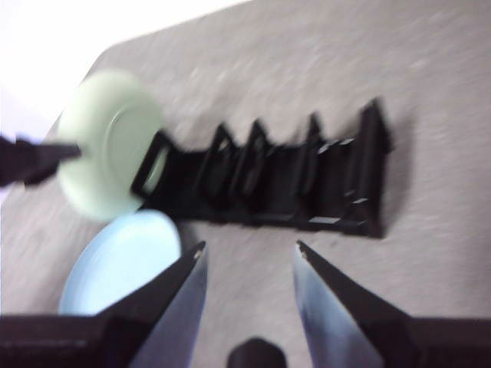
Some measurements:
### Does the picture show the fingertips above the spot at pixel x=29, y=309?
Yes.

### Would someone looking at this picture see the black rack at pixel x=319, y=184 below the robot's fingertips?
No.

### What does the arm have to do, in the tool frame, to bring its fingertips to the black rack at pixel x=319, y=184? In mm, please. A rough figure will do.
You'd move 80 mm right, 75 mm down and 259 mm forward.

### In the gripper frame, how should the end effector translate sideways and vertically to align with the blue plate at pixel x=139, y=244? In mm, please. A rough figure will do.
Aligning the claw with the blue plate at pixel x=139, y=244 in the gripper's own frame takes 161 mm left and 191 mm down.

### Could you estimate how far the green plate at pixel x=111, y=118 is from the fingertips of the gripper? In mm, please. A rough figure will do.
About 332 mm.

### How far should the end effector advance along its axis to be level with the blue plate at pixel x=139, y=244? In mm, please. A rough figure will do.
The blue plate at pixel x=139, y=244: 317 mm.

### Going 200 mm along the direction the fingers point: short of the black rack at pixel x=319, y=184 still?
yes

